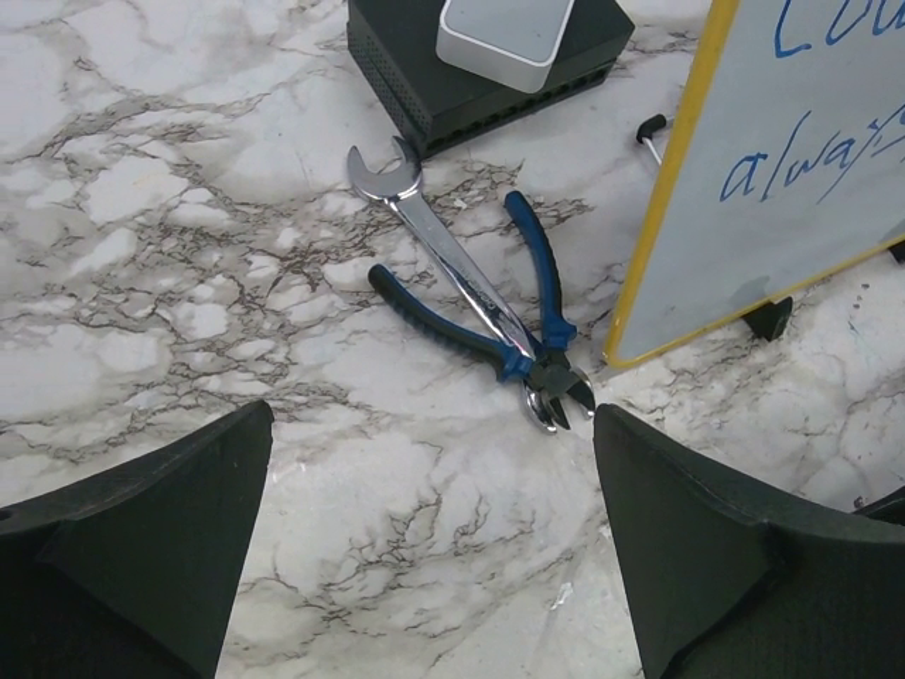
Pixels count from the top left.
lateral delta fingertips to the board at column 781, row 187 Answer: 6in right, approximately.
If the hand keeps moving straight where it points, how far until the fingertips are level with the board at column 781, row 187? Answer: Looks like 5in.
